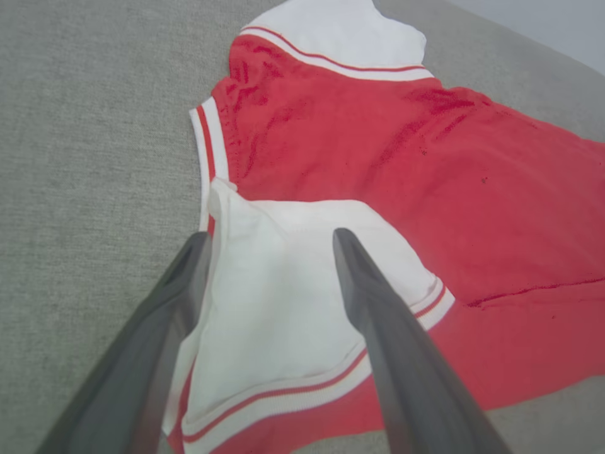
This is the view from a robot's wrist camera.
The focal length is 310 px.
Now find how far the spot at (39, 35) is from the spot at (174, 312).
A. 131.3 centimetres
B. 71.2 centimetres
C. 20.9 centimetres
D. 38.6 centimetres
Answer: C
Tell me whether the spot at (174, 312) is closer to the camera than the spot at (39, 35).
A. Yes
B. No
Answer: A
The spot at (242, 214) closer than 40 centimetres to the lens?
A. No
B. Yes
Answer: B
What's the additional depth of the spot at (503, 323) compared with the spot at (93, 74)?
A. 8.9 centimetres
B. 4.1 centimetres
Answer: B
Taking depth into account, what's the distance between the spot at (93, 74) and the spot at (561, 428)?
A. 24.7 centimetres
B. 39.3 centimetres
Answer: B
